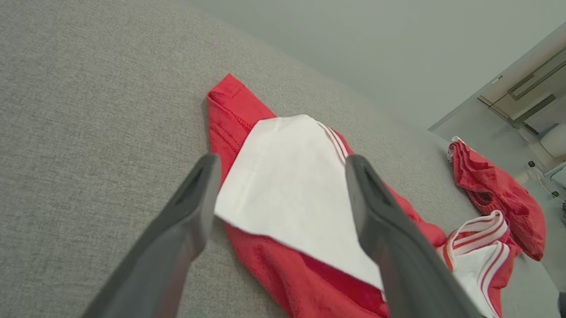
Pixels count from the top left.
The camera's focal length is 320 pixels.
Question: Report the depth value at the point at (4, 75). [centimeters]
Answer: 16.3

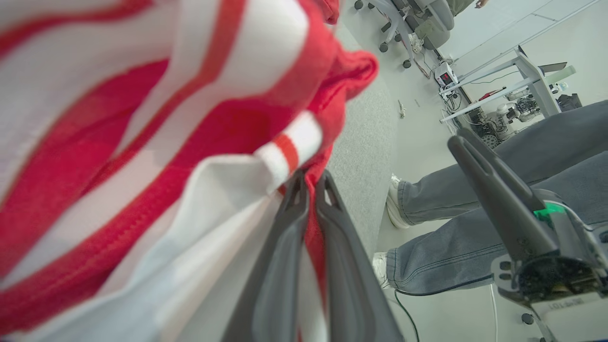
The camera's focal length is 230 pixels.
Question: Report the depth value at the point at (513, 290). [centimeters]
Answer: 12.6

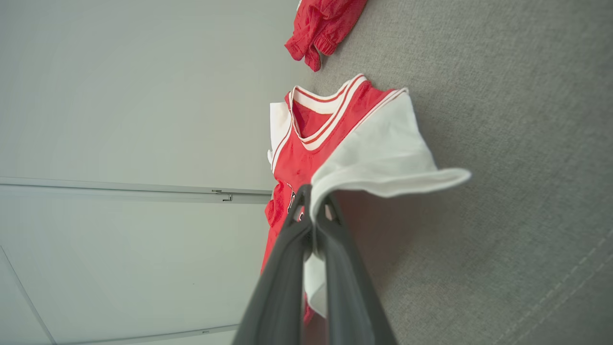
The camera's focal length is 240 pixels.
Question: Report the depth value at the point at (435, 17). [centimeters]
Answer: 16.4

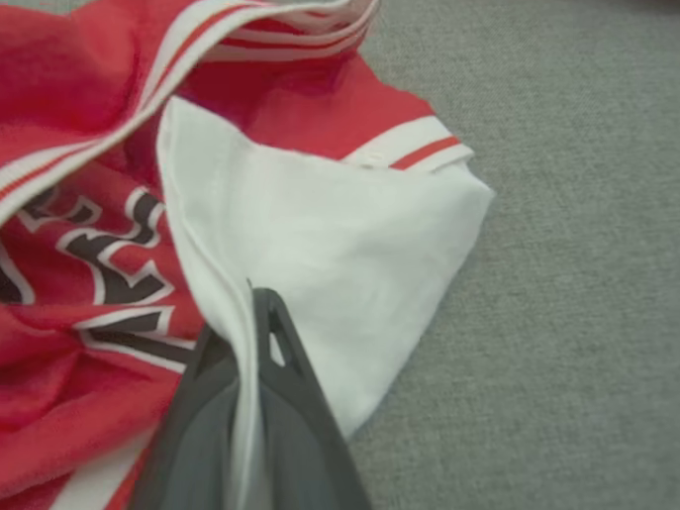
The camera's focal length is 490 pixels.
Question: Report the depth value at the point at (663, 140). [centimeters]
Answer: 17.1

